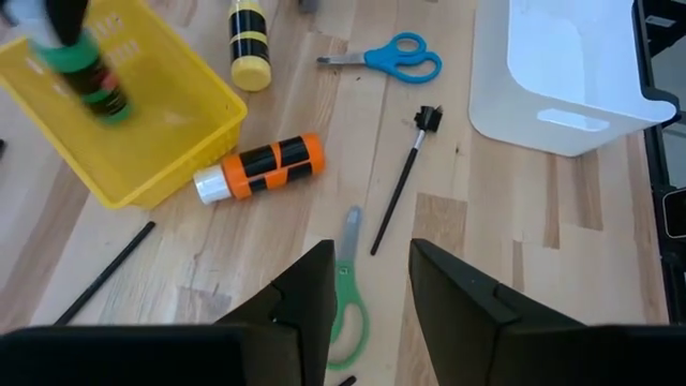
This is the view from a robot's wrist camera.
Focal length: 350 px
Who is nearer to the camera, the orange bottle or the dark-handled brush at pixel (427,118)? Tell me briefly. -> the orange bottle
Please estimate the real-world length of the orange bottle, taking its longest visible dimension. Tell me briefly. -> 9.8 cm end to end.
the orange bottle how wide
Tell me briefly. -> About 3.1 cm across.
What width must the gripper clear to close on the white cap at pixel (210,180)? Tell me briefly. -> 2.2 cm wide.
